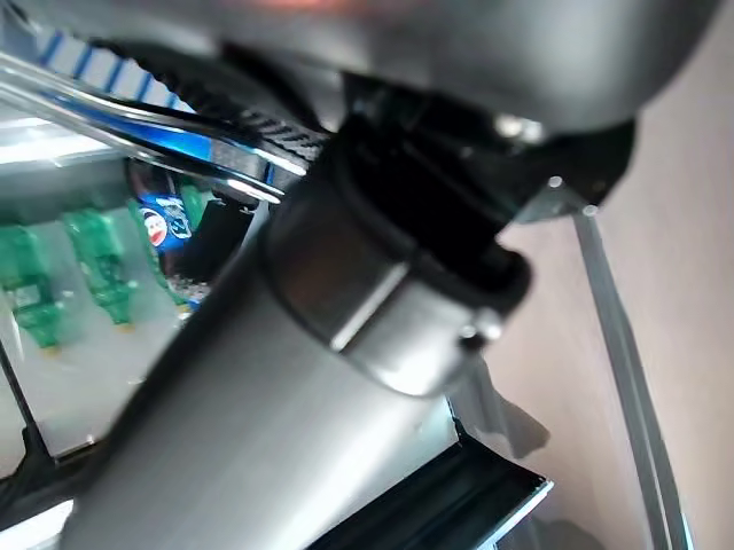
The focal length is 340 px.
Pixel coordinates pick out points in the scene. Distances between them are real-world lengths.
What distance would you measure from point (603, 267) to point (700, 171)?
0.764 ft

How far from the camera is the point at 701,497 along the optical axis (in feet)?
2.232

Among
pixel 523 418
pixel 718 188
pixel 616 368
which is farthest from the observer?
pixel 523 418

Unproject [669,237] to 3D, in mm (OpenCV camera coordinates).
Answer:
(531, -97, 607)

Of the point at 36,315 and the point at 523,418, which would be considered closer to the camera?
the point at 36,315

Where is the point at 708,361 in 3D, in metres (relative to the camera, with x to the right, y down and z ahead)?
(0.607, 0.124, 0.609)

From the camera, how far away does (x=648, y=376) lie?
2.328 ft

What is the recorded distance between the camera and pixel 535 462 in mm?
1069

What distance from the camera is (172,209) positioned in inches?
18.91

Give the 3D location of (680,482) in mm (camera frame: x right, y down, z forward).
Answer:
(656, 402, 713)

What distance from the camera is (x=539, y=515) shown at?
1.124 meters

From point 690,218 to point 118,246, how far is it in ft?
3.253

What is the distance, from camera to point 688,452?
0.681m

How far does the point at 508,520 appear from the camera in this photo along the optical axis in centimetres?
69.3

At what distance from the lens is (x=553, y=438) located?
978 mm

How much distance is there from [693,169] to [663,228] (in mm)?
107

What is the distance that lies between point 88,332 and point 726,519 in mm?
1268

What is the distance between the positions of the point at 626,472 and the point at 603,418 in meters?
0.137

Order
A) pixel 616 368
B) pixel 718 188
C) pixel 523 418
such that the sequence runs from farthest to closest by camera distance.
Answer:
pixel 523 418 → pixel 616 368 → pixel 718 188

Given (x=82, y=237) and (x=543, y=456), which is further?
(x=543, y=456)

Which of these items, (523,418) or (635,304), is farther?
(523,418)

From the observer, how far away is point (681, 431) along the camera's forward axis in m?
0.683

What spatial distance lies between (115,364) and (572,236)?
0.966 m
